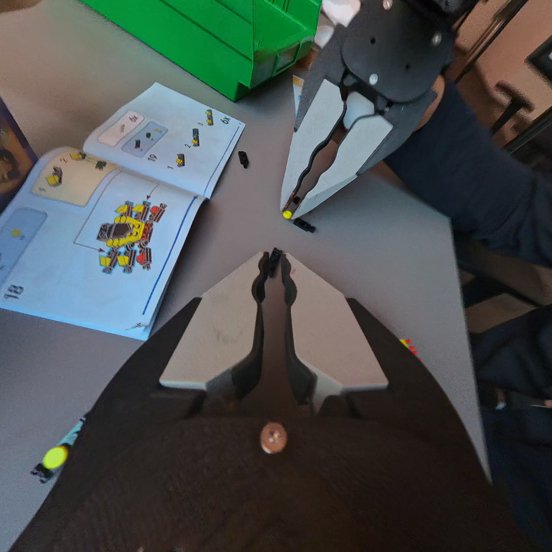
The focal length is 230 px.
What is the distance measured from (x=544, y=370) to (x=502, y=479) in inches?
4.82

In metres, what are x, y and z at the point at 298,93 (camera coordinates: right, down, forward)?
(0.034, -0.276, 0.350)

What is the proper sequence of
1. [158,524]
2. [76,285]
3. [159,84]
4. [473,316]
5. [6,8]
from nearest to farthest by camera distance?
[158,524] → [76,285] → [6,8] → [159,84] → [473,316]

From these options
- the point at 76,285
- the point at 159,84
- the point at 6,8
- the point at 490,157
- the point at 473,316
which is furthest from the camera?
the point at 473,316

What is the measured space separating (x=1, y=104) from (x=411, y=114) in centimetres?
25.0

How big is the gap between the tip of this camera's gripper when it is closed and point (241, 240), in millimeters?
56

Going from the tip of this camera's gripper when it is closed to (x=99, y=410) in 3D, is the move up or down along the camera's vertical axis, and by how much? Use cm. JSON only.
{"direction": "down", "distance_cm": 4.9}

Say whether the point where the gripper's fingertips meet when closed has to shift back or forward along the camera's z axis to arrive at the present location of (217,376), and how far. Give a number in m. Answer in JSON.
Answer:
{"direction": "back", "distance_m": 0.086}

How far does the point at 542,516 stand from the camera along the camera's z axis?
0.662 feet

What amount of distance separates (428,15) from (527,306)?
191.6 centimetres

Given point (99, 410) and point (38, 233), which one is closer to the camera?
point (99, 410)

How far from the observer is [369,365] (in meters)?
0.069

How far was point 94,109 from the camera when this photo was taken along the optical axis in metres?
0.209

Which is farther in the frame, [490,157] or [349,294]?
[490,157]

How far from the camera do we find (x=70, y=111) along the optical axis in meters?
0.200

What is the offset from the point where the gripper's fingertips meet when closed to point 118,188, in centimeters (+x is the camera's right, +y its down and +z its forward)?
(-10.9, -4.6, 0.8)

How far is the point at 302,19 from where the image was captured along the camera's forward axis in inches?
13.47

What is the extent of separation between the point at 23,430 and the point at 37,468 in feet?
0.064

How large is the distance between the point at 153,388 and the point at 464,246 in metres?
0.486

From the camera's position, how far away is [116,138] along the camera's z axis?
0.644ft

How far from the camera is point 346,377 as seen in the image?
6.6 cm

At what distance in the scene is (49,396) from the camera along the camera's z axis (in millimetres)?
117

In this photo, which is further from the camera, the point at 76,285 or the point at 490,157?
the point at 490,157

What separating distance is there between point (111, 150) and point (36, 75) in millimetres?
108

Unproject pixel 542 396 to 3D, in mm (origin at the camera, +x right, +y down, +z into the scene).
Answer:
(277, 126, 241)

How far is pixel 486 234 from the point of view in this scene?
0.340 m

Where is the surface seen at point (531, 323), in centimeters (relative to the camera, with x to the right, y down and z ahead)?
(33.1, 6.2, 30.0)
